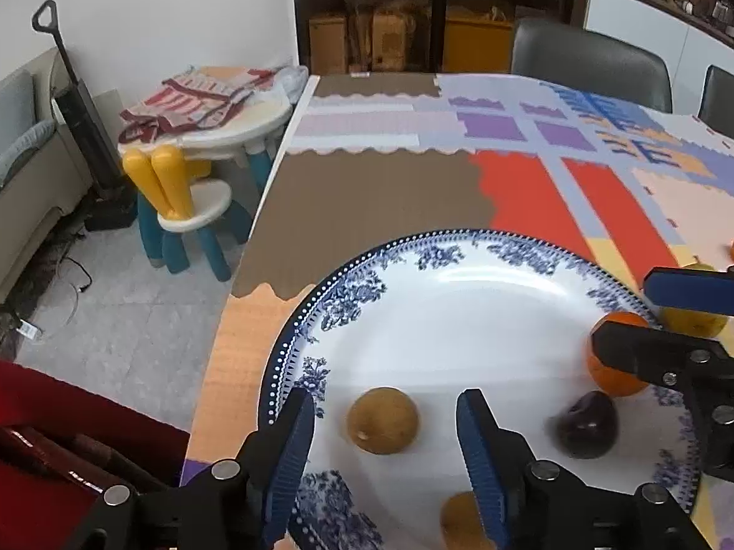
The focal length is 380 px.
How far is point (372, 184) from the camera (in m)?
0.283
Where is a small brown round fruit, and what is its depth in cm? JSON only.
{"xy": [384, 421], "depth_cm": 13.9}
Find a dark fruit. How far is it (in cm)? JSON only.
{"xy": [584, 430], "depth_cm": 13.4}
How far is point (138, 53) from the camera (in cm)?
107.7
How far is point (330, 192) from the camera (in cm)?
27.5
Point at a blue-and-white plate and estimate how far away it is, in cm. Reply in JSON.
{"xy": [428, 314], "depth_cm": 19.6}
